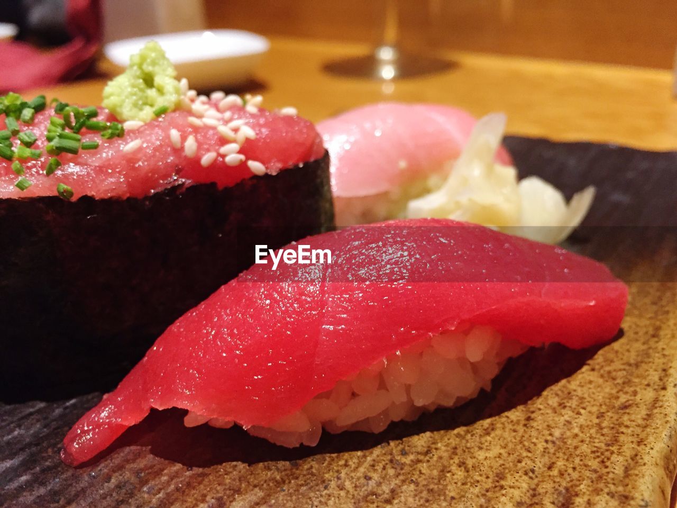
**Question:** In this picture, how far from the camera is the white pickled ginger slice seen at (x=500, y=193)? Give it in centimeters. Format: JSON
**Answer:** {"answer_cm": 15.5}

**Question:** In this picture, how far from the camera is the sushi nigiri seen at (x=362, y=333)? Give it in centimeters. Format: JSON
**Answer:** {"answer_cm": 11.3}

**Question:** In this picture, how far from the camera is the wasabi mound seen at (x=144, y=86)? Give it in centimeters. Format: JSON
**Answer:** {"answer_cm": 13.1}

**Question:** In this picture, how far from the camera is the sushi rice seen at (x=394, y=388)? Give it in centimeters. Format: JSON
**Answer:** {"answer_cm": 11.7}

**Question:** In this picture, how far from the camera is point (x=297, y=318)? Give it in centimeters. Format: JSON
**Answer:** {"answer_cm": 11.3}

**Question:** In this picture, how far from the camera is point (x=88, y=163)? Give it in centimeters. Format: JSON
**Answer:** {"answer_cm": 12.1}

